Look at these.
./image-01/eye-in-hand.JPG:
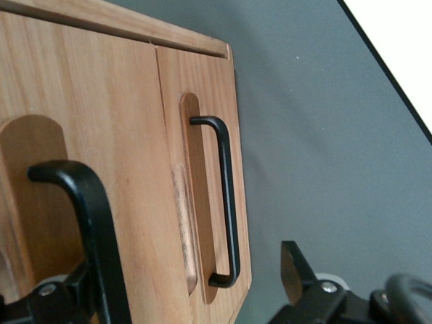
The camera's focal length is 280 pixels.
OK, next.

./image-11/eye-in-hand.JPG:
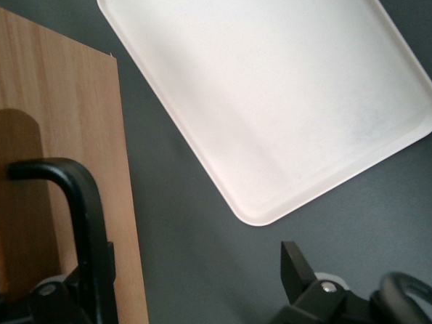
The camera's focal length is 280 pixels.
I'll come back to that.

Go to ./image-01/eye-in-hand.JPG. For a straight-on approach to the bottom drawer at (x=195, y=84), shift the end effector 0.008 m to the left and 0.100 m up.
